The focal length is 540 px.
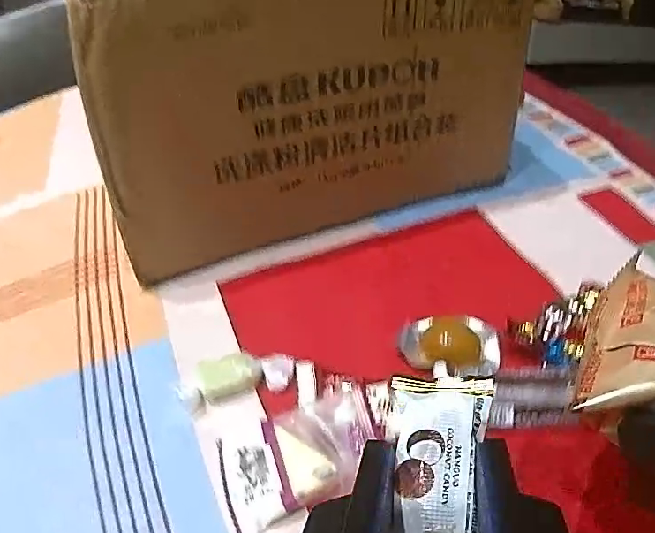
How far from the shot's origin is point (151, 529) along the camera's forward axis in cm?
18.0

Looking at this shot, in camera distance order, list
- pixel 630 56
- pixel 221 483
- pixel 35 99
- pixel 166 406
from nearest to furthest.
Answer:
pixel 221 483
pixel 166 406
pixel 35 99
pixel 630 56

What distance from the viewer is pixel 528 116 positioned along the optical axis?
42.4 cm

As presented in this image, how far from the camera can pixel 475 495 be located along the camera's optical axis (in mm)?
108

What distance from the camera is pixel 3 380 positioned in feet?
0.788

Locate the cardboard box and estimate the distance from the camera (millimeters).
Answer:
(308,98), 249 millimeters

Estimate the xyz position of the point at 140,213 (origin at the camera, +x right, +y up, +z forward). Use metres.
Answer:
(-0.091, 0.026, 0.252)

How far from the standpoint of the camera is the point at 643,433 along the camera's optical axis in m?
0.114

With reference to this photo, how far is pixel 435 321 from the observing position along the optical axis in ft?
0.763

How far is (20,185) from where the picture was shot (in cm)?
39.6

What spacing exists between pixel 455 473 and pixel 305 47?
0.630ft

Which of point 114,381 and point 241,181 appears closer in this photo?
point 114,381

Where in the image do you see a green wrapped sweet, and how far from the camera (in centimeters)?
[229, 378], 22.3 centimeters

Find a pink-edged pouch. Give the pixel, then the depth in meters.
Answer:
[308, 460], 0.183 meters

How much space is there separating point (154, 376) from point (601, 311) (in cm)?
18.9

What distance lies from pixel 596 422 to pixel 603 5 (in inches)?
101.75

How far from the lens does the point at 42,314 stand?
27.6 centimetres

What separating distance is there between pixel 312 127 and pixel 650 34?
2731mm

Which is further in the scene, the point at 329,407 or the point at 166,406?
the point at 166,406

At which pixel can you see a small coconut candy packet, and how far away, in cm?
[440,483], 11.2 cm

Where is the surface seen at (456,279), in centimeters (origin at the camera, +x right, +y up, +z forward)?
(6.6, -0.7, 27.3)

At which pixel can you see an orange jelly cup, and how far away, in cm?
(451, 338), 22.5 cm
